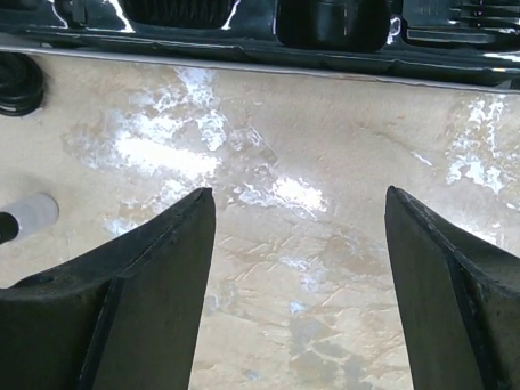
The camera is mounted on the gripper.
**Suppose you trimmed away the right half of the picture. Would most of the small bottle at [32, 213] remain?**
Yes.

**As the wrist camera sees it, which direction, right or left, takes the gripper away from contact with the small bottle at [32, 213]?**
Right.

